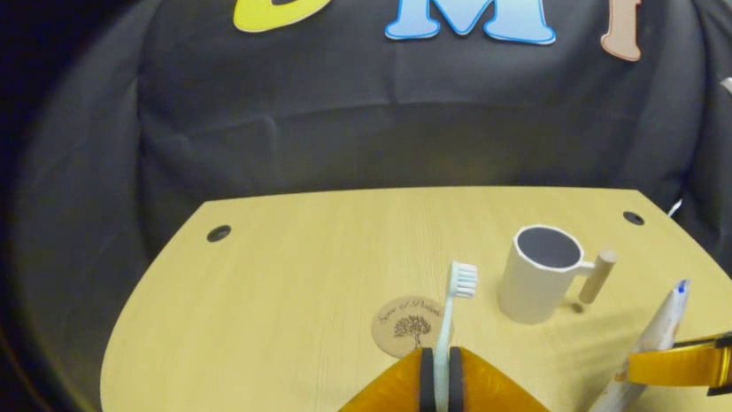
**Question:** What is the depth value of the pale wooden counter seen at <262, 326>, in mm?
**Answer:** The camera is separated from the pale wooden counter seen at <262, 326> by 370 mm.

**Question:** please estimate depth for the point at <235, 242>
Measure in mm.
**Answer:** Looking through the camera, the point at <235, 242> is about 577 mm away.

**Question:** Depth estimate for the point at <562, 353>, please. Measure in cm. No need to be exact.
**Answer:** The range from the camera to the point at <562, 353> is 23 cm.

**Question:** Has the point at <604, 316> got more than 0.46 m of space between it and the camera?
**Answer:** nope

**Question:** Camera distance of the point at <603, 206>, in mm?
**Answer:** The point at <603, 206> lies at roughly 496 mm from the camera.

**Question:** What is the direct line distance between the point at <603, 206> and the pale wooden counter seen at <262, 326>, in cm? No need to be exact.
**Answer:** The pale wooden counter seen at <262, 326> lies at a distance from the point at <603, 206> of about 77 cm.

